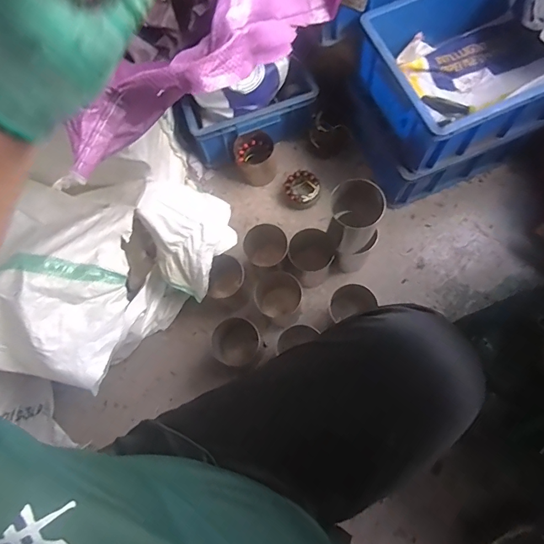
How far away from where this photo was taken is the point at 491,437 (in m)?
0.797

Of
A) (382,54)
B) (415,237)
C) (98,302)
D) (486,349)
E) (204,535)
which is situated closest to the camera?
(204,535)

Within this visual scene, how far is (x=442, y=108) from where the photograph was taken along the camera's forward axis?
2.725 ft

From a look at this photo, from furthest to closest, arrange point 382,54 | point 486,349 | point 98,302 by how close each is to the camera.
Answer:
point 486,349, point 382,54, point 98,302

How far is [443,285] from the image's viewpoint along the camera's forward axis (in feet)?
3.000

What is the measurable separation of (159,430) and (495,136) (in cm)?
80.4

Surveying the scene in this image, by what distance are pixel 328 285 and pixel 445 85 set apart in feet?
1.607

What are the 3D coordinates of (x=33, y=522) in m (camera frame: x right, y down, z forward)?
(-0.115, 0.121, 0.197)

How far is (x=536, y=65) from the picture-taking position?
855 mm

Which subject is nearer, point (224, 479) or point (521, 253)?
point (224, 479)

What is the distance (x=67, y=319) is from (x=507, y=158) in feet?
3.257

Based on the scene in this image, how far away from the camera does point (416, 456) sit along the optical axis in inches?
14.78

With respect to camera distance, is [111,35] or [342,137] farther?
[342,137]

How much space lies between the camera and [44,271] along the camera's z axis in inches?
23.12

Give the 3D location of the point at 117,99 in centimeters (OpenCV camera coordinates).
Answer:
(-14.3, -16.1, 37.8)

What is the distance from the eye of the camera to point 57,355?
60.3 cm

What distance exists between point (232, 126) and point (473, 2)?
55.8 centimetres

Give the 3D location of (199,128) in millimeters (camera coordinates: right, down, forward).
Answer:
(-159, -313, 891)

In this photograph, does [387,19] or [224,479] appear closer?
[224,479]

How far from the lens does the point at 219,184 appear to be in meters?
1.009

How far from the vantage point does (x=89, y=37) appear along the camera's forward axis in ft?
0.749

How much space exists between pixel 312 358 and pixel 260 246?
20.71 inches

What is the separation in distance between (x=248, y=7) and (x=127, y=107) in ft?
0.472
